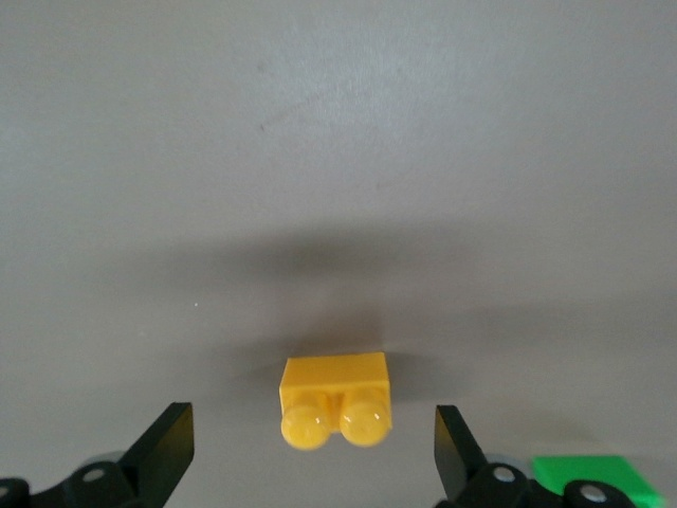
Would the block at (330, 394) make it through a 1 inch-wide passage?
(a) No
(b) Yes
(a)
